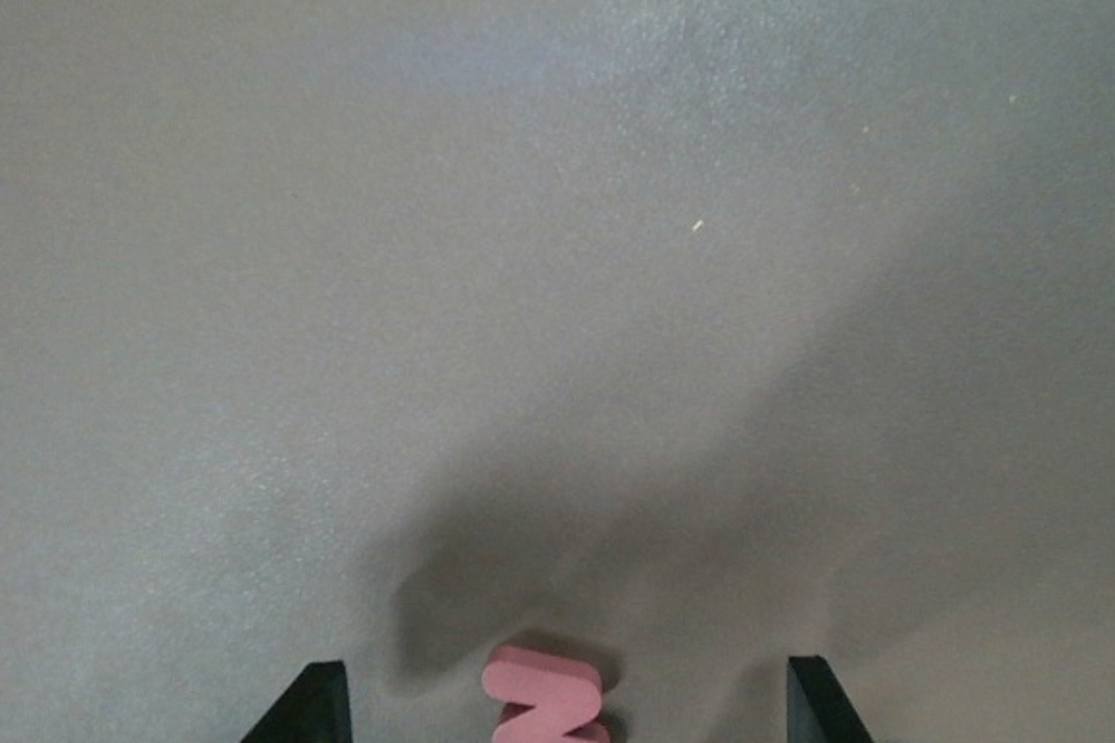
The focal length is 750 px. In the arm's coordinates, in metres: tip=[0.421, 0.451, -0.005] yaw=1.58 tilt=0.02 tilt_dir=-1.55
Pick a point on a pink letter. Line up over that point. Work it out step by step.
Pink letter: pixel (555, 730)
Where the gripper would land: (569, 668)
Gap right in the image ~ -0.003 m
Gap up in the image ~ -0.010 m
Image right, in the arm's axes = (cos(yaw), sin(yaw)) = (cos(1.58), sin(1.58)) = (-0.009, 1.000)
Image up, in the arm's axes = (-sin(yaw), cos(yaw)) = (-1.000, -0.009)
Move = gap right * image right + gap up * image up = -0.003 * (-0.009, 1.000) + (-0.010) * (-1.000, -0.009) = (0.010, -0.003) m
New position = tip + move = (0.421, 0.451) + (0.010, -0.003) = (0.431, 0.448) m
Distance to move = sqrt(0.010**2 + (-0.003)**2) = 0.010 m
Lined up before moving (within 0.02 m)? 0.010 < 0.02, so yes
